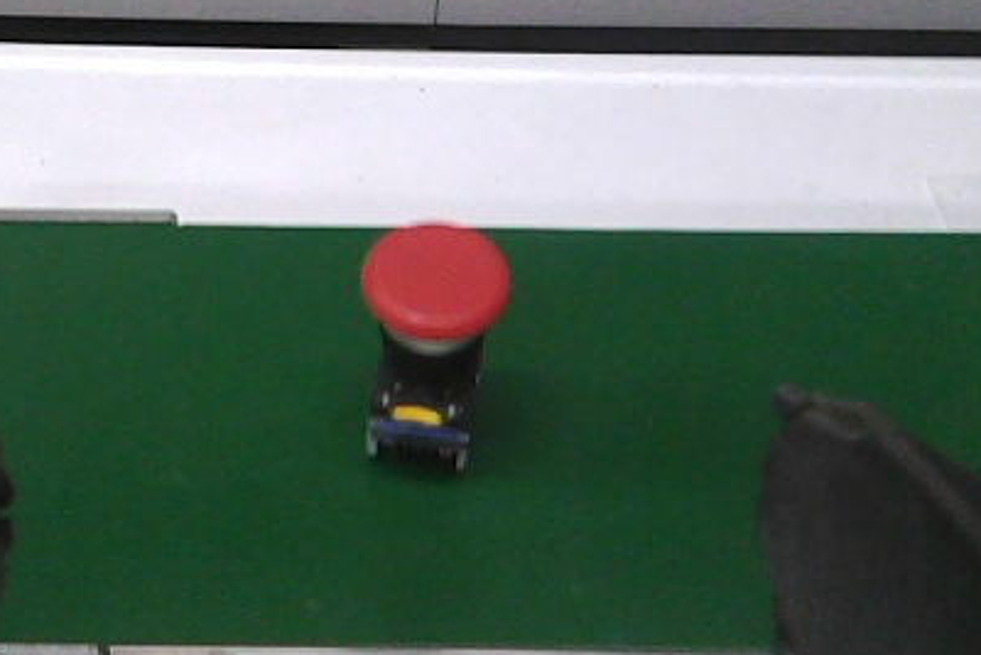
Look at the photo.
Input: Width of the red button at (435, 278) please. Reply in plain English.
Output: To grasp the red button at (435, 278), the gripper must open about 3.7 cm.
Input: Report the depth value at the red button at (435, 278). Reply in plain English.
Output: Seen from the camera, the red button at (435, 278) lies at a depth of 30.7 cm.
